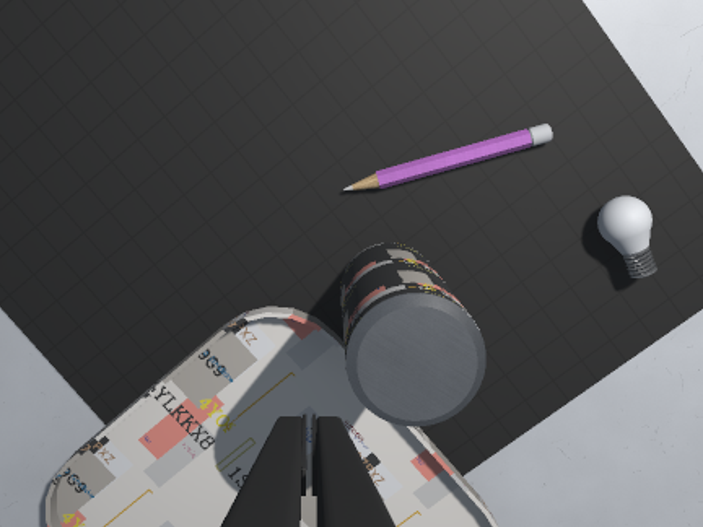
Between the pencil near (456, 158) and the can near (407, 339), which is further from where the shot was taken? The pencil.
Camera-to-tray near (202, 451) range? 41.7 centimetres.
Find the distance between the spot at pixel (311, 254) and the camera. 40.2 centimetres.
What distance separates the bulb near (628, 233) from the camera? 38.0 centimetres.
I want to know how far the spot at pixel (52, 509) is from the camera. 41.4 centimetres.
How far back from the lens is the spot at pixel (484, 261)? 40.5 centimetres.
